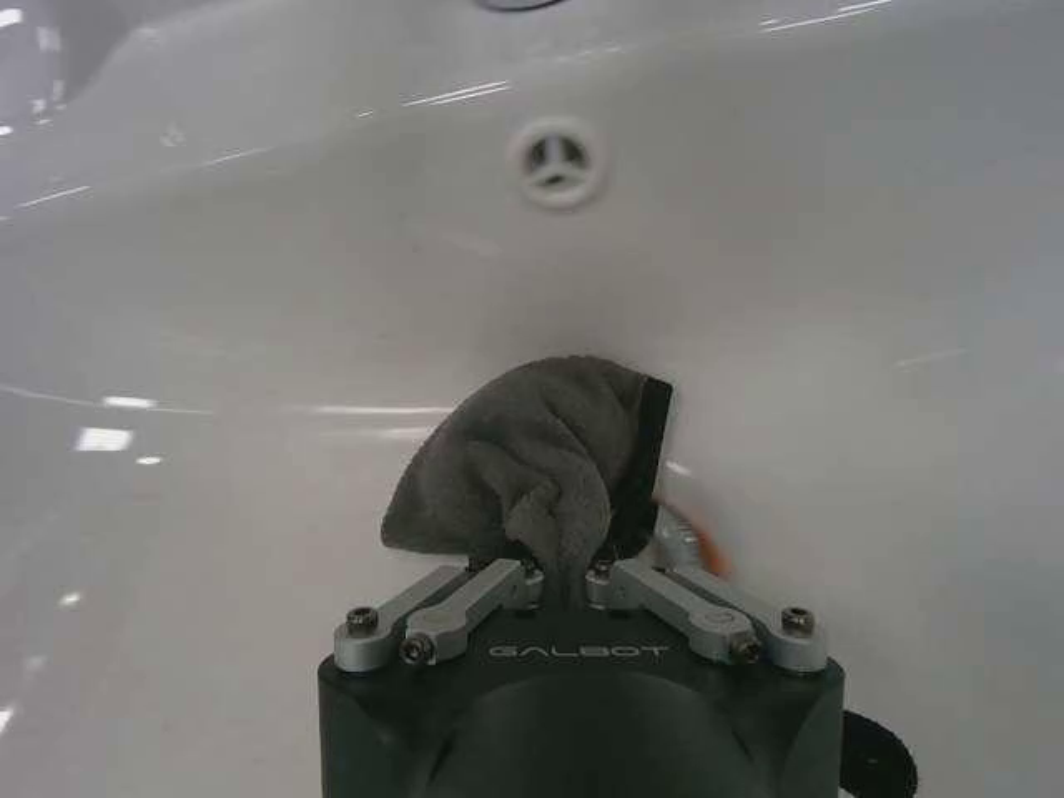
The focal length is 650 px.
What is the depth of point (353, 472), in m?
0.251
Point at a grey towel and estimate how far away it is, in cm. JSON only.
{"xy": [532, 458], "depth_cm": 20.0}
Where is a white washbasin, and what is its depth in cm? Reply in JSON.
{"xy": [251, 333], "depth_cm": 23.8}
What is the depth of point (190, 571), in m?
0.259
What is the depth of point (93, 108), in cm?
23.5
